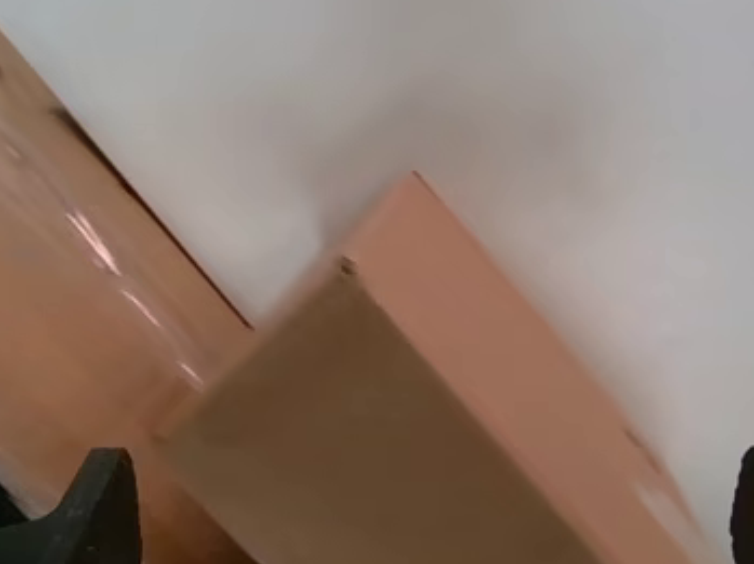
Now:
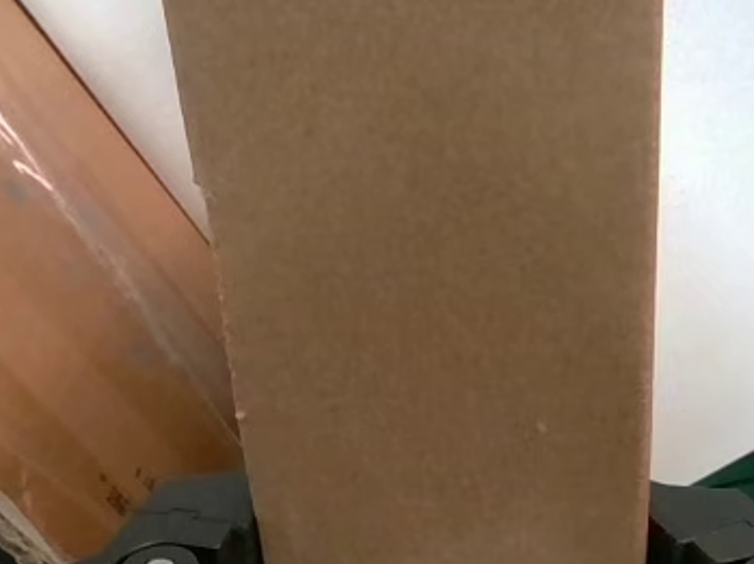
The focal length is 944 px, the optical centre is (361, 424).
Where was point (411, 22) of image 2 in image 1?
[492, 375]
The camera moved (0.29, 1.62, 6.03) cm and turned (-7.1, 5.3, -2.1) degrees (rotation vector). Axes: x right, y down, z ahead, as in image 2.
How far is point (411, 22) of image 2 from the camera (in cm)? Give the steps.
Same point in image 1: (492, 375)
Lens distortion: small
With the camera's turn undone = (492, 375) rotated by (7.1, -5.3, 2.1) degrees = (409, 261)
Parallax in y = 261 - 22 = 239 px
Pixels from centre = 261 - 424 = -163 px
Depth = (focal length · move down - pixels from centre · move ahead) / parallax = (944 · 1.62 - (-163) · 6.03) / 239 = (1529.28 - (-982.89)) / 239 = 2512.17 / 239 = 10.5 cm
